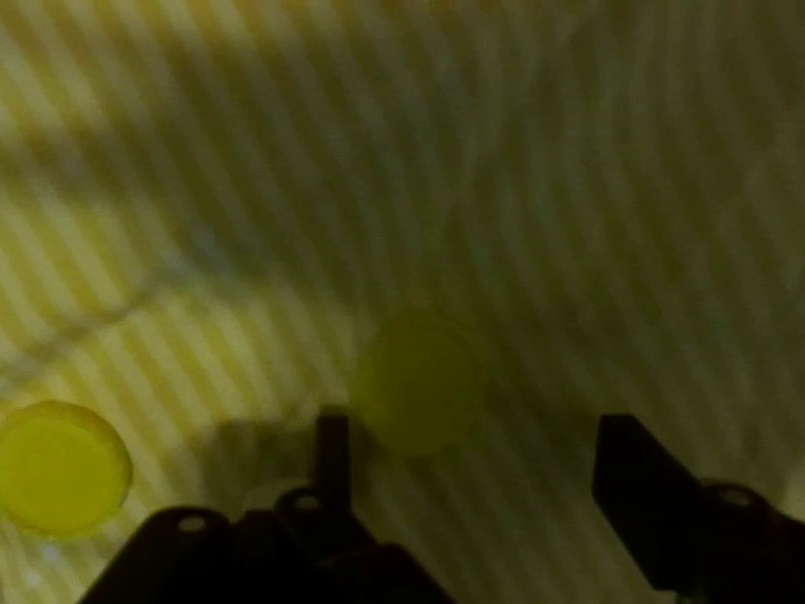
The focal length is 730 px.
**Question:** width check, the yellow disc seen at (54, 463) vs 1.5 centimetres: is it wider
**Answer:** yes

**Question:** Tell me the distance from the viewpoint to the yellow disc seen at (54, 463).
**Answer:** 16.6 centimetres.

